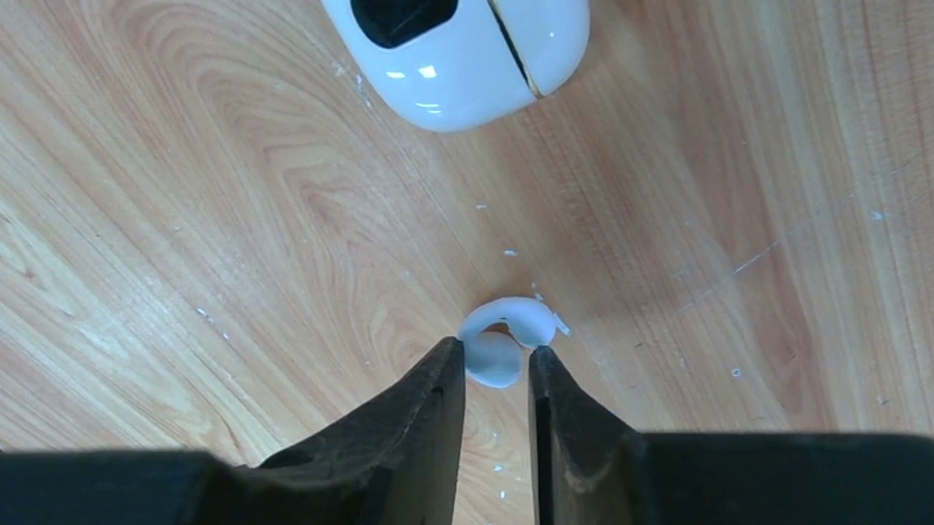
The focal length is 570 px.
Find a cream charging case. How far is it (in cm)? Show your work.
Position in the image: (463, 37)
Edge pixels: (350, 50), (583, 50)
Size in the image = 583 - 350 = 233 px
True size ~ 4.3 cm
Distance = focal length * true size / size in the image = 570 * 4.3 / 233 = 10.5 cm
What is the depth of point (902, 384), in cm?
16.3
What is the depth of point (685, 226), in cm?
14.0
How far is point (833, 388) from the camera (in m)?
0.166
